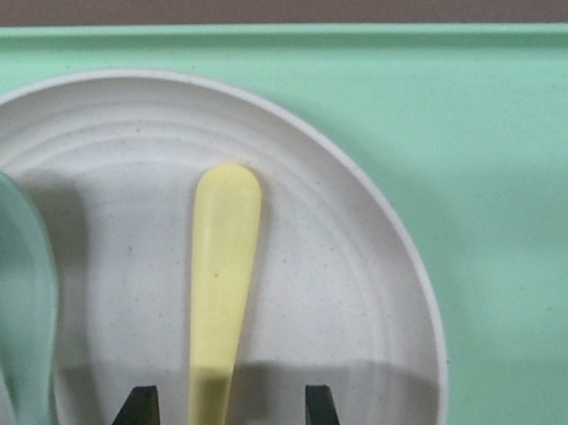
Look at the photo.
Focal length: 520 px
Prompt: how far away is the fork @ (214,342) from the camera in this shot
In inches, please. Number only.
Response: 6.9

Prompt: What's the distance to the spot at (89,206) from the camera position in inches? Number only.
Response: 7.1

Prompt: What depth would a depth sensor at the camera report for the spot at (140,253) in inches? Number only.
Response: 7.1

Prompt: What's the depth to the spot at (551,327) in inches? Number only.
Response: 7.3

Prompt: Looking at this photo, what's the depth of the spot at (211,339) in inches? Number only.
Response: 6.9

